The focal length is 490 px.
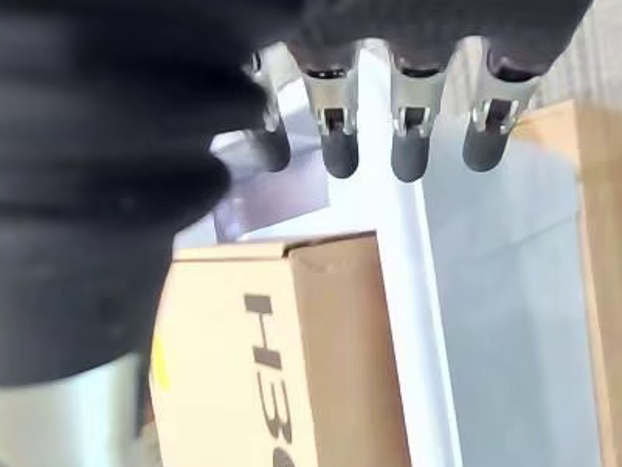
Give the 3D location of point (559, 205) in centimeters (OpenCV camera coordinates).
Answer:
(24.7, -2.8, 47.2)

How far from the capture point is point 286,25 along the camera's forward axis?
6.6 centimetres

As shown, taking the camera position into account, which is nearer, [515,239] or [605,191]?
[515,239]

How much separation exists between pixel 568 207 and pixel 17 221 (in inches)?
20.66

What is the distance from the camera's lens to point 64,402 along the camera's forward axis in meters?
0.068

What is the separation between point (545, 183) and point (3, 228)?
0.474 m

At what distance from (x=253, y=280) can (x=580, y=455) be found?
376mm

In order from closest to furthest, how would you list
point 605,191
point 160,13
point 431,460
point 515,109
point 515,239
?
point 160,13 → point 515,109 → point 431,460 → point 515,239 → point 605,191

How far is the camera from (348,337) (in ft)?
1.039

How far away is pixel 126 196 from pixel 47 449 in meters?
0.038

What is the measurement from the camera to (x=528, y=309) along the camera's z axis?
0.404 m

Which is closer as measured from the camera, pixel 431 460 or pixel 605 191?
pixel 431 460

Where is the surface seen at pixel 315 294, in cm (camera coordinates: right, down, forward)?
(0.3, 3.8, 30.9)

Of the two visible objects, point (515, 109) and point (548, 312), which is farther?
point (548, 312)

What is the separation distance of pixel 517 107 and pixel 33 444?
12.8 cm

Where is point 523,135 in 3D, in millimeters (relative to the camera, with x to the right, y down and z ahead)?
(250, -115, 563)

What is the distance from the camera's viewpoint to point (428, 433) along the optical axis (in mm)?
312

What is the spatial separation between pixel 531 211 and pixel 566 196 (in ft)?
0.311

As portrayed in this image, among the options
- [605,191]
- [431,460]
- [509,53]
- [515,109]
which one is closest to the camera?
[509,53]

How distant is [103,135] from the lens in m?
0.056

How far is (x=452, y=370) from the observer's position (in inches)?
12.49

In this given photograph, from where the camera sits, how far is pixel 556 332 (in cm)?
44.2

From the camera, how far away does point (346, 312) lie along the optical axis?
1.040 ft
